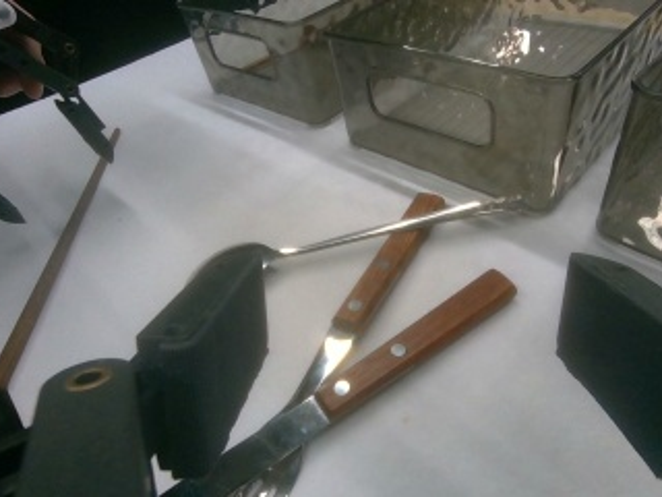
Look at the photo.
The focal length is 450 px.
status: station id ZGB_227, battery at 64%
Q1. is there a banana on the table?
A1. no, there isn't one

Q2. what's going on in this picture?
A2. dark gripper jaws are over a white surface with some metal utensils, two of them with wooden handles, a thin wooden stick and a few smoky see-through bins.

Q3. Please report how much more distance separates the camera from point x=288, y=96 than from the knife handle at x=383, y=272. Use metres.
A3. 0.132 m

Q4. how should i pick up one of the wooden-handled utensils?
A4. grip it around the wooden handle

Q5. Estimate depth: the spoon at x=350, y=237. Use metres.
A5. 0.238 m

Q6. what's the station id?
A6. ZGB_227

